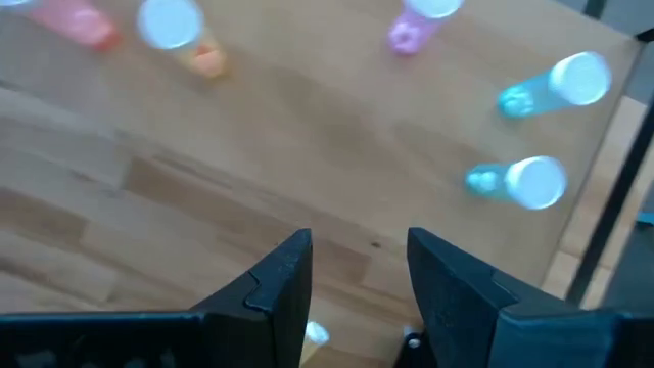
Operator: How wide is the white cap at <579, 76>, for grasping purposes? [centimetres] Roughly is fine.
Robot: 3 centimeters wide.
Operator: What is the depth value of the white cap at <579, 76>? [centimetres] Roughly is fine.
Robot: Roughly 17 centimeters from the viewpoint.
Operator: Checking: how far is the pink bottle at <68, 16> from my camera right now? [centimetres] Roughly is fine.
Robot: I'd say 19 centimeters.
Operator: Quick check: how far is the white cap at <579, 76> from the pink bottle at <68, 16>? [centimetres] Roughly is fine.
Robot: About 28 centimeters apart.
